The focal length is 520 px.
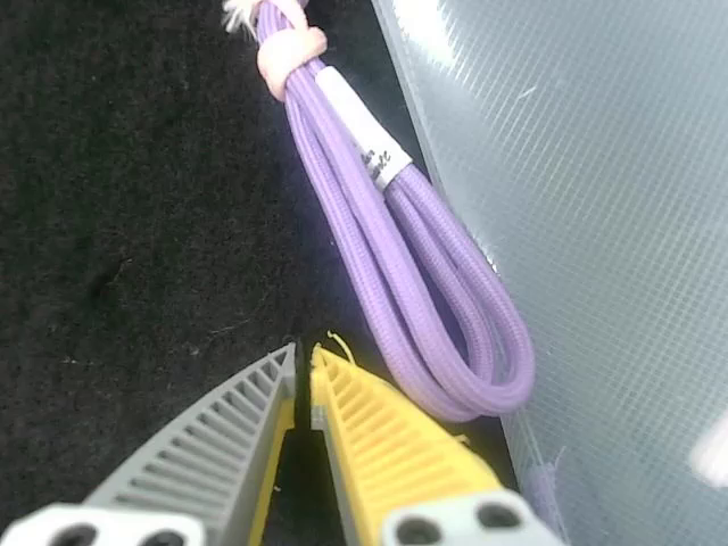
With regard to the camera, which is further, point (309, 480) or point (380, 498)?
point (309, 480)

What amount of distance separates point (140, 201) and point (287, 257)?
41mm

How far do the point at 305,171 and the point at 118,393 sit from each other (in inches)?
2.94

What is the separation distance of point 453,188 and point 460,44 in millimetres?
40

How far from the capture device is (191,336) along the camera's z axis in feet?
0.44

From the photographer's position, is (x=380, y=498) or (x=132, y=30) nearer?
(x=380, y=498)

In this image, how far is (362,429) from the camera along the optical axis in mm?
101

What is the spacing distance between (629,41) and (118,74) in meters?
0.14

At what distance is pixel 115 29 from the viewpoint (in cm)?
13.8

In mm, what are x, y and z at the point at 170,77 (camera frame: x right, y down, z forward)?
(-48, -50, 138)

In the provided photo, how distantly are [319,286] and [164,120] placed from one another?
0.196ft

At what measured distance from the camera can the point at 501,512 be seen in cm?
7.7

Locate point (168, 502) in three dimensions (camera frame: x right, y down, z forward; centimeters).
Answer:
(-2.9, 3.7, 8.2)

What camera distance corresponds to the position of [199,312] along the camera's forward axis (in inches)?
5.26

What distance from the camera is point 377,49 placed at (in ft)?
0.47

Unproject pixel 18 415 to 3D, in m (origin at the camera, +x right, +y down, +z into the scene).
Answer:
(-0.083, 0.037, 0.130)

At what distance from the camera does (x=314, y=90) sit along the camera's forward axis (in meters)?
0.13

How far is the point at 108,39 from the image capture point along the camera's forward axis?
13.8cm

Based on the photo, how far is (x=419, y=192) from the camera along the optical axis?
0.13 metres

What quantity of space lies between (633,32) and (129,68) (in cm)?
13.7

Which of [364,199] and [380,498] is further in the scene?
[364,199]
